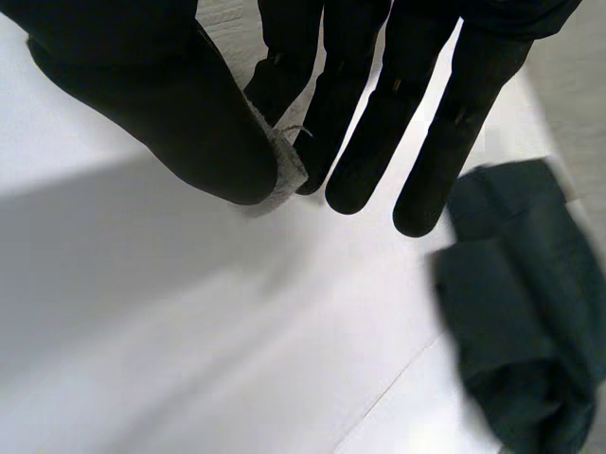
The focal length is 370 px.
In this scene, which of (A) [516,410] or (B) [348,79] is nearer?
(B) [348,79]

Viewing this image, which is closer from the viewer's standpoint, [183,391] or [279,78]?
[279,78]

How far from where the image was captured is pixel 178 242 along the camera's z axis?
7.70 inches

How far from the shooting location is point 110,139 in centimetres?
18.4

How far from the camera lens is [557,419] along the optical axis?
0.28 m

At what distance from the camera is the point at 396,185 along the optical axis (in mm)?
322

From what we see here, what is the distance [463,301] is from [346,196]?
207 millimetres

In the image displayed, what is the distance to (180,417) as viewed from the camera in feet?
0.59

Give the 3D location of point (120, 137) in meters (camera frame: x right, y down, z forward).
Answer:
(-0.090, -0.044, 0.187)

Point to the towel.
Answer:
(285, 170)

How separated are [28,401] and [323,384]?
15.2 cm

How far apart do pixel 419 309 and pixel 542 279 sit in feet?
0.34

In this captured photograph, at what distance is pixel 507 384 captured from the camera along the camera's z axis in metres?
0.29

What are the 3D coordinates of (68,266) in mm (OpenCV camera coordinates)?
(-104, 19, 166)

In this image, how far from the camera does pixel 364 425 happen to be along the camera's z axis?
0.797 ft

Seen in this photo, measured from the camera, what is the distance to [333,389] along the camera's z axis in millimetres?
235

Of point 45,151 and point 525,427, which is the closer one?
point 45,151

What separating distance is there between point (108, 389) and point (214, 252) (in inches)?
3.19
